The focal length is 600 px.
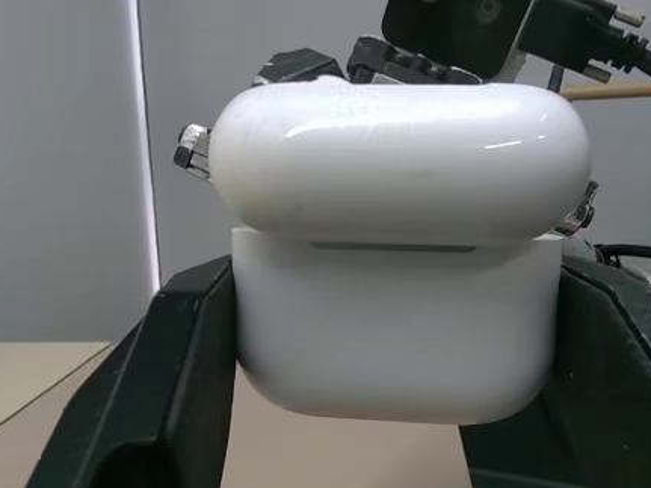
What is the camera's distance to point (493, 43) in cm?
17.2

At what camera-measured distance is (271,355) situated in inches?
3.58

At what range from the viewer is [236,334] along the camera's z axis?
0.313ft

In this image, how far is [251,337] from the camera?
9.2 centimetres

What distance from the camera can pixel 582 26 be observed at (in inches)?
6.51

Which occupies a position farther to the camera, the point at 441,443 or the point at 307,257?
the point at 441,443

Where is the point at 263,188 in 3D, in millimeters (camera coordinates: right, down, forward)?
(-8, -7, 75)

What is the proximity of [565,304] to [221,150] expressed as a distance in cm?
5.4

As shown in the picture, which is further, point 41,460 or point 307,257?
point 307,257

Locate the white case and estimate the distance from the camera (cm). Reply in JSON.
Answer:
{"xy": [399, 280], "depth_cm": 8.6}

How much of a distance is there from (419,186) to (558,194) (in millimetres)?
17

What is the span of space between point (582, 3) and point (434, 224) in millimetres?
125

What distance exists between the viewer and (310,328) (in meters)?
0.089

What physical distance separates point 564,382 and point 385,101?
49mm

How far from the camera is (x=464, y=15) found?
173 mm

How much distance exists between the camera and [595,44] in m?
0.167

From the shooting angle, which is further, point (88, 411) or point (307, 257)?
point (307, 257)

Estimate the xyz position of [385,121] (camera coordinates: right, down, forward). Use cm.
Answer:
(0.7, -1.5, 7.3)
